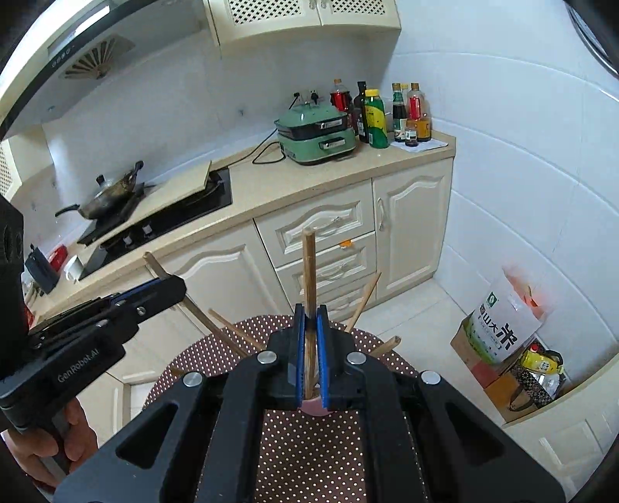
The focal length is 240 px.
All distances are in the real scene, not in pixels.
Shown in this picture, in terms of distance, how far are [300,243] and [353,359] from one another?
730 mm

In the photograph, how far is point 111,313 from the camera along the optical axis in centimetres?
7.8

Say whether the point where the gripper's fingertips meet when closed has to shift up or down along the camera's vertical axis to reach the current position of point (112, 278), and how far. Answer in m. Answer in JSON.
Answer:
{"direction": "down", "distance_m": 0.052}

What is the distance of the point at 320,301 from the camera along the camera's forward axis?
40.20 inches

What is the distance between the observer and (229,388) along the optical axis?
0.060 meters

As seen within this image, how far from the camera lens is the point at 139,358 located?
2.914ft

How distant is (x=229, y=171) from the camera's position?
976 millimetres

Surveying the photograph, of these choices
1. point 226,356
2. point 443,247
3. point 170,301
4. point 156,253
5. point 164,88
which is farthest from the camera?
point 443,247

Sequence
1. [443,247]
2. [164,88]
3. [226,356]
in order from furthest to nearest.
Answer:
[443,247] → [164,88] → [226,356]

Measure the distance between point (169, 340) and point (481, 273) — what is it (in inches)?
55.64

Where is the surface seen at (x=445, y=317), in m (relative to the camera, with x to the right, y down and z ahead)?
(0.711, 0.336, 1.073)

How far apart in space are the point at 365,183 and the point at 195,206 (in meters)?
0.590

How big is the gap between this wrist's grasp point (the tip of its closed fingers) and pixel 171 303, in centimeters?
8.8

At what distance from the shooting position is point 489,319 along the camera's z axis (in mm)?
656

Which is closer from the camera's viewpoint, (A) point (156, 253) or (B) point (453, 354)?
(A) point (156, 253)

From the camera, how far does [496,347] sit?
0.628 meters

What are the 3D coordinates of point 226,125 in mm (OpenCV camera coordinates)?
(-393, -604, 970)

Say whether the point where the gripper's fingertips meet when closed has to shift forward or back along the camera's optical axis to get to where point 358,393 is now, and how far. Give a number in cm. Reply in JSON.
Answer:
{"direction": "back", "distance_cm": 6.3}

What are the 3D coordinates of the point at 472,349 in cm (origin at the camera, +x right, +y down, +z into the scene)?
(68.5, 40.4, 76.8)

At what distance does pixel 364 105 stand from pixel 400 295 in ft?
3.165

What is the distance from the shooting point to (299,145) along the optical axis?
76.4cm

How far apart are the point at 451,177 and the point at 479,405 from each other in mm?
1011

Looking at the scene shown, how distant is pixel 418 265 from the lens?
1119mm

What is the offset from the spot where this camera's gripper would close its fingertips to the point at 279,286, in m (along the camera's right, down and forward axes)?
(-0.111, 0.090, 0.756)

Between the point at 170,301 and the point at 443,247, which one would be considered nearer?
the point at 170,301

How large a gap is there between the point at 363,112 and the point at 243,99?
56.1cm
